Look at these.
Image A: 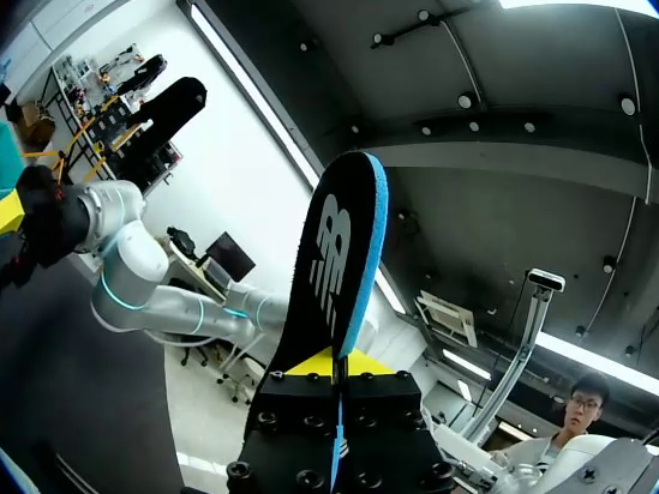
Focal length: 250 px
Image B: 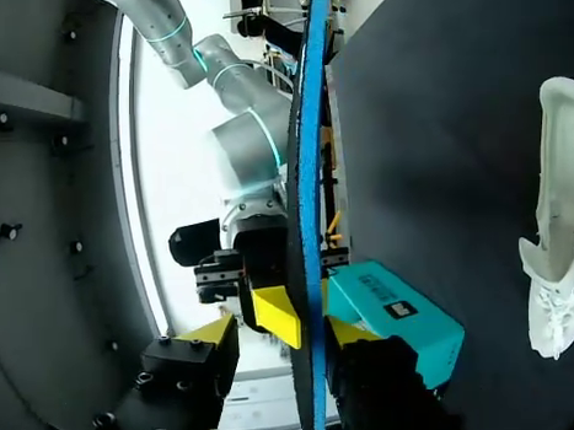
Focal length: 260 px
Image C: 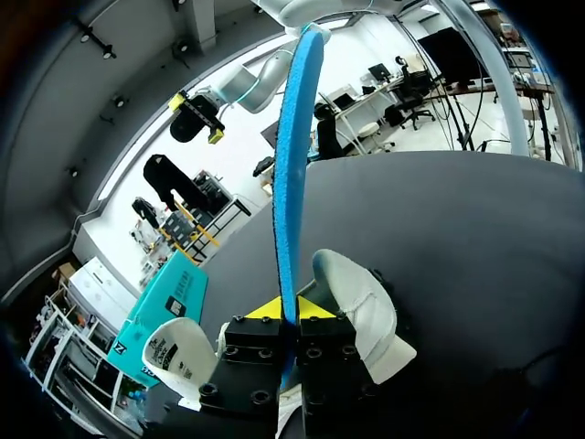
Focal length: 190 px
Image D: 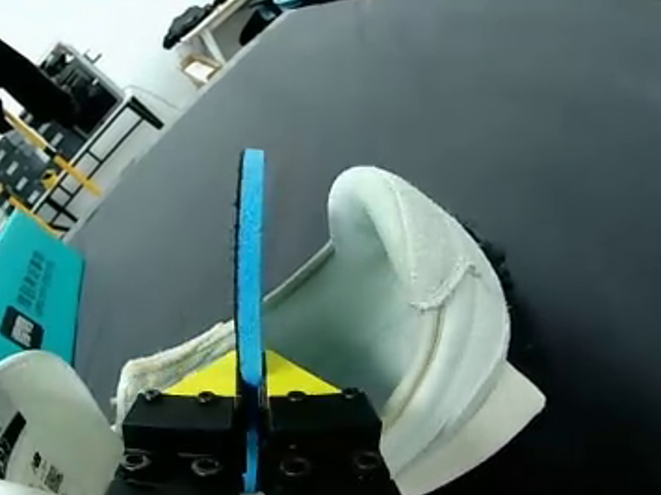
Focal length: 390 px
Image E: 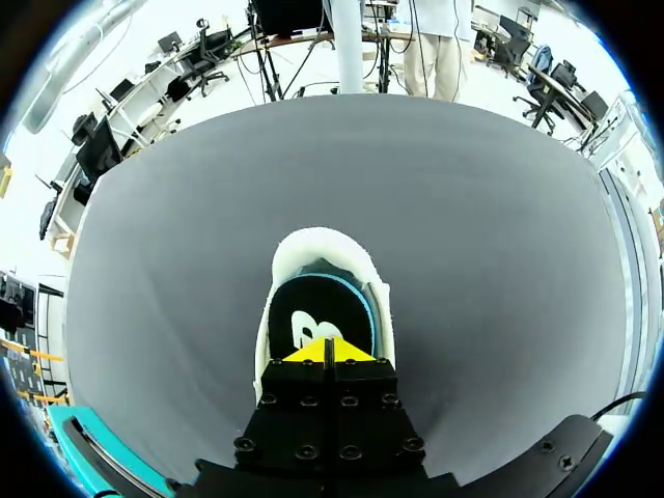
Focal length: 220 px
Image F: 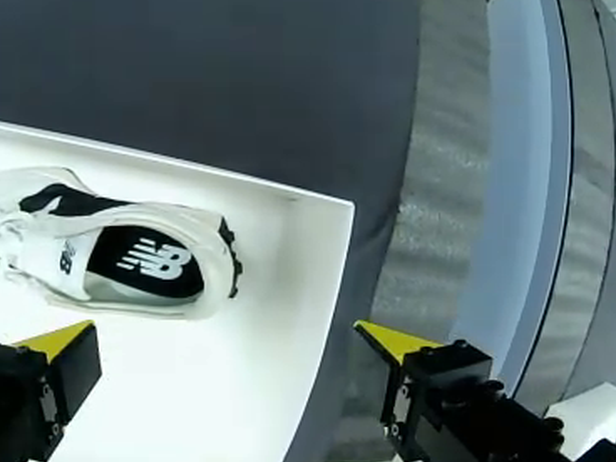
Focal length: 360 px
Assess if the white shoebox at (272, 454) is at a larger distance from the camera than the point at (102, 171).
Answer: no
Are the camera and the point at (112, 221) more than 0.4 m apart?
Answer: no
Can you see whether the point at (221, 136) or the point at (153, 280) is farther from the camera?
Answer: the point at (221, 136)
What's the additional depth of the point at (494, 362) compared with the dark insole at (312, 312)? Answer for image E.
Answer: 0.05 m
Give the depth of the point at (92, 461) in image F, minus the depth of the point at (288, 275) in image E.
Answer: 0.19 m
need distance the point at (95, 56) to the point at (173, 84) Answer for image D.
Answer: 0.67 m
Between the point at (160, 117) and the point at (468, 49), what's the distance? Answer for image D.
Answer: 2.97 m
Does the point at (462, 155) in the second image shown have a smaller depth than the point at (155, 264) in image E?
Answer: no
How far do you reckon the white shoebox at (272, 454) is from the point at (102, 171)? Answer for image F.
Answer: 0.28 m
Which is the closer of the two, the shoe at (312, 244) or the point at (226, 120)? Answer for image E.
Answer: the shoe at (312, 244)
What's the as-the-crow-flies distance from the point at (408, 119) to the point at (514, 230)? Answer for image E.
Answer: 0.22 m
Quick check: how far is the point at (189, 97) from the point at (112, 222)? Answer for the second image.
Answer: 1.79 m
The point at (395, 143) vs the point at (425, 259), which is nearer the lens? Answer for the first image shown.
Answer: the point at (395, 143)
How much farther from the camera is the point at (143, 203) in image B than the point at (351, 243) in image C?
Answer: 2.68 m
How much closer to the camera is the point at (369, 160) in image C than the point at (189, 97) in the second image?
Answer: 2.32 m
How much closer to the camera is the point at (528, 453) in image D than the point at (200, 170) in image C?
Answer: 2.45 m
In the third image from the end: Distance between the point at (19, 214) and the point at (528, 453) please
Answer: 0.71 m
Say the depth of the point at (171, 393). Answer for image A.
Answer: 1.49 m
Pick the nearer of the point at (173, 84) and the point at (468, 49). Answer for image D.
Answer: the point at (468, 49)
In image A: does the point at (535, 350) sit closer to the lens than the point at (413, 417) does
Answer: no
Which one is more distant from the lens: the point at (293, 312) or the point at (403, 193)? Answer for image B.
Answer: the point at (403, 193)
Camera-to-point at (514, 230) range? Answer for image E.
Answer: 0.20 m
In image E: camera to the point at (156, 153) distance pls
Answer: 0.34 m
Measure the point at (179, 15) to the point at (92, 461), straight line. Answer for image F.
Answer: 0.52 m
